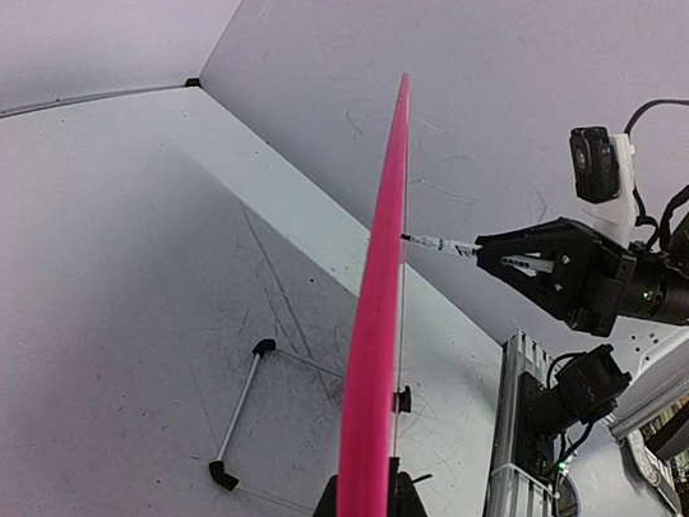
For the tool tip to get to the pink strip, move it 0.00 meters left, 0.05 meters up and 0.02 meters back.
